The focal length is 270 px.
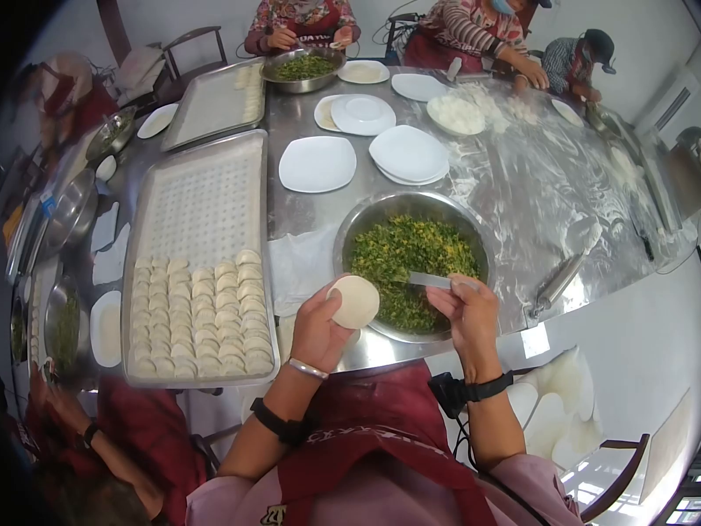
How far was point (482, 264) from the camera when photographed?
459 mm

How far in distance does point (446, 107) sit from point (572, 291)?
2.010ft

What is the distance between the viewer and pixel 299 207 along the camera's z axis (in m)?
0.577

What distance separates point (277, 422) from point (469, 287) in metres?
0.315

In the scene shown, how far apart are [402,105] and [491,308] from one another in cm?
69.5

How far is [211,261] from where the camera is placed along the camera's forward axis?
538 millimetres

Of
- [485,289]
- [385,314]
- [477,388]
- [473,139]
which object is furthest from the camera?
[473,139]

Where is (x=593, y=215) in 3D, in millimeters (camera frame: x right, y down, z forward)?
(783, -157, 603)

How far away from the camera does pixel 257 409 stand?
0.297m

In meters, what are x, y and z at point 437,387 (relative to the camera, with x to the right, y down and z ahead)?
(0.115, 0.170, 0.327)

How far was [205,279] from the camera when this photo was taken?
1.632ft

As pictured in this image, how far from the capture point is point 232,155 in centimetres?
62.7

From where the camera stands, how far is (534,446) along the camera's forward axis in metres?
0.448

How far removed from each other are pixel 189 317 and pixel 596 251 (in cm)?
105.4

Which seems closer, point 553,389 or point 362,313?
point 362,313

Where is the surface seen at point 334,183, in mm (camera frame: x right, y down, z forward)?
(-37, -175, 577)

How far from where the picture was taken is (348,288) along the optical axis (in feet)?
1.262

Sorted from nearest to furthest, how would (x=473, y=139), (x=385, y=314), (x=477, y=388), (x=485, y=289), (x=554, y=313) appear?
(x=477, y=388)
(x=485, y=289)
(x=385, y=314)
(x=554, y=313)
(x=473, y=139)

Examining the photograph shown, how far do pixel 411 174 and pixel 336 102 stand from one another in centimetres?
31.5

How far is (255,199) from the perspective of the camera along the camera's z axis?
0.603 metres

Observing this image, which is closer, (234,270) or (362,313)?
(362,313)

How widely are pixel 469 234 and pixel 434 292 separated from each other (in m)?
0.185

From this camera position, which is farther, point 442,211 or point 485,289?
point 442,211
